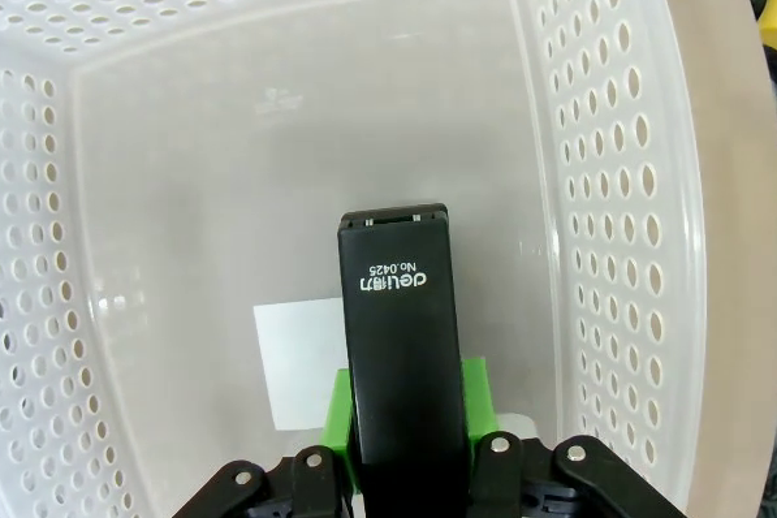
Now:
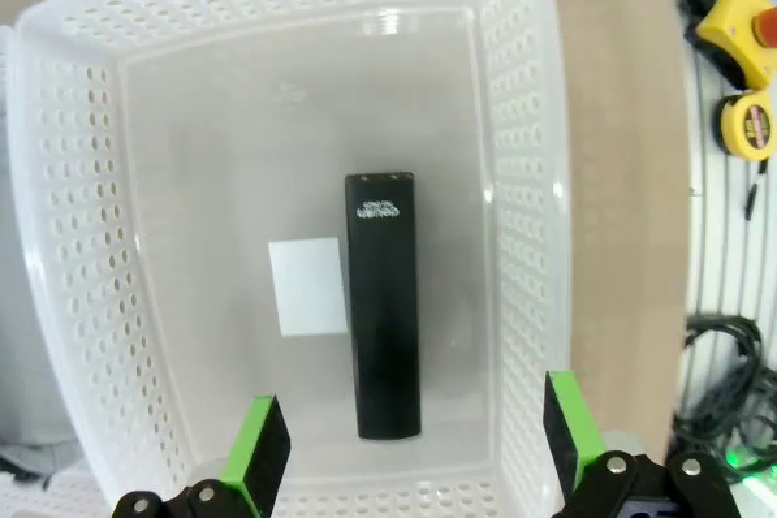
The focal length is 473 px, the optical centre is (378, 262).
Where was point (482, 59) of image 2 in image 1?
[536, 47]
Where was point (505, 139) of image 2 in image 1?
[582, 150]
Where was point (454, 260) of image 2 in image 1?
[511, 326]
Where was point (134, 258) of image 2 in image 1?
[86, 322]
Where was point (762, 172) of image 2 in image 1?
out of view
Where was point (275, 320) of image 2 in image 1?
[266, 409]
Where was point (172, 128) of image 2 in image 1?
[130, 154]
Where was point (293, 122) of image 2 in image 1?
[284, 140]
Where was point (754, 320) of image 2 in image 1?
out of view
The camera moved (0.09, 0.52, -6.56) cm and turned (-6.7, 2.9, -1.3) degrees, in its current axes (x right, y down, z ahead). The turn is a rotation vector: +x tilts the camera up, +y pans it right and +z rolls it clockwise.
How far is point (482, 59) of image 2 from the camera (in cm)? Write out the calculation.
In image 1: (536, 47)
Lens distortion: too large to triangulate
Depth ≈ 20.6 cm
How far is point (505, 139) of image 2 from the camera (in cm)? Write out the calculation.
In image 1: (582, 150)
Lens distortion: too large to triangulate
Depth ≈ 19.5 cm
